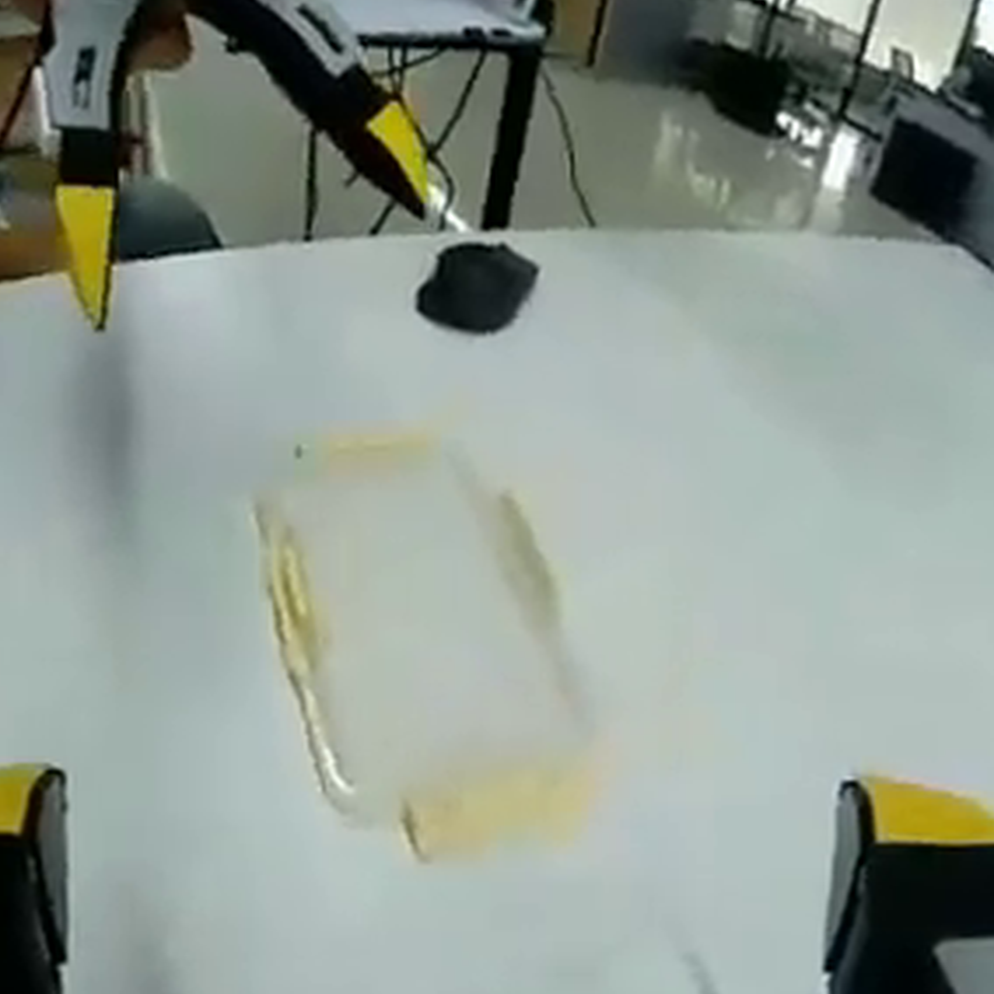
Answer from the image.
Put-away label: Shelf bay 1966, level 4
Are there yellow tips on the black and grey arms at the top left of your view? Yes, there are.
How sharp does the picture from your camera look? It looks soft and blurry, with little fine detail.
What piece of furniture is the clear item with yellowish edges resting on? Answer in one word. Table
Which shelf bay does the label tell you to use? Bay 1966
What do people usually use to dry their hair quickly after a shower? A hair dryer
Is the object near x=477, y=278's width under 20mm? No
